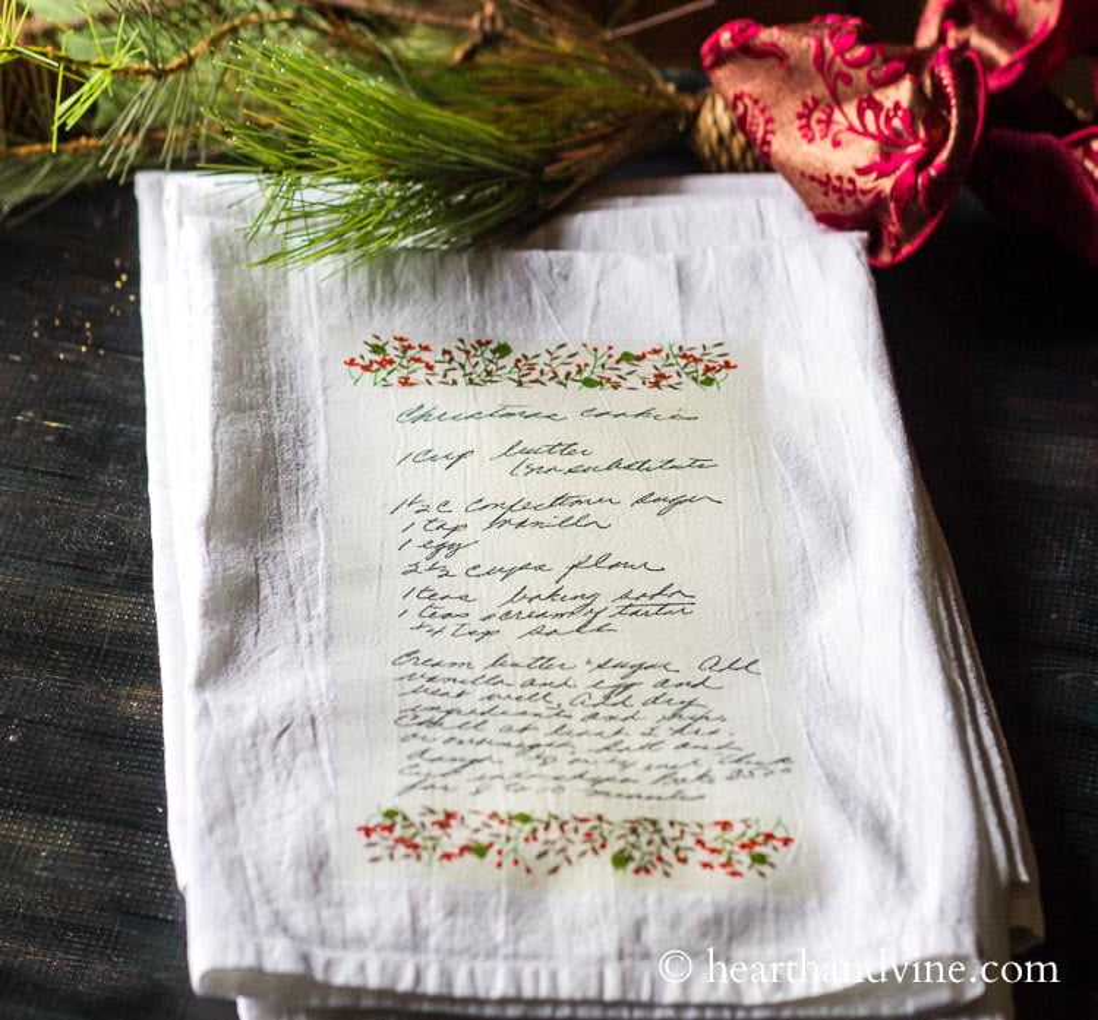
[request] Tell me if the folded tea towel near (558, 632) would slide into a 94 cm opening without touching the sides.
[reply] yes
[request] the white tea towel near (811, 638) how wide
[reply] about 33.2 cm
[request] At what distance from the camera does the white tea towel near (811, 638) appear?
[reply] about 83.3 cm
